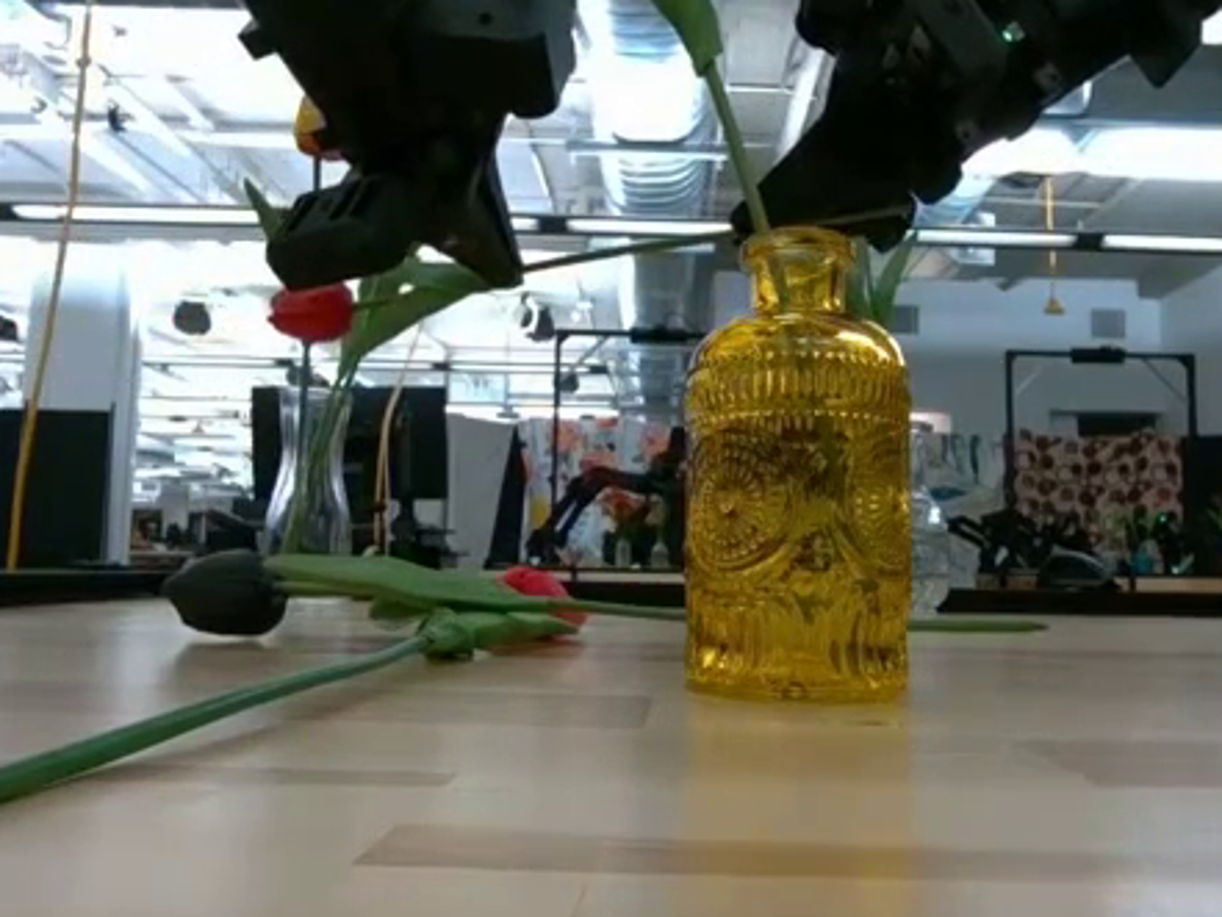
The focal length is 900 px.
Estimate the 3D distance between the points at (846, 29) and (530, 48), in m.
0.163
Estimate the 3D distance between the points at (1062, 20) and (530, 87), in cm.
22.3
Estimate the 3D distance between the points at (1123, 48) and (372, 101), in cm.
31.8
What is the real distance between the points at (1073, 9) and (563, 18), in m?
0.211
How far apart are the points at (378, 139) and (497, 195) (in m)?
0.069
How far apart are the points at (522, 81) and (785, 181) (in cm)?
11.4
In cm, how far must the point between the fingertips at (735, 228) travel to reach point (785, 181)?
3.2
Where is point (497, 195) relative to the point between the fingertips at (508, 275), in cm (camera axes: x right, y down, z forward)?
0.0, -3.2, -2.6
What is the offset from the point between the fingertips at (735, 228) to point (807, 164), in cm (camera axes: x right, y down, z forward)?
2.9, -2.0, -2.4
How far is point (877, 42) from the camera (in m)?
0.404
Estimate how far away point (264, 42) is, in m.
0.339
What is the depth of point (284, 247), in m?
0.326
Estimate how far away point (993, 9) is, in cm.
30.9
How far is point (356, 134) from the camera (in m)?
0.359
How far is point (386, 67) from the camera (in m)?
0.333
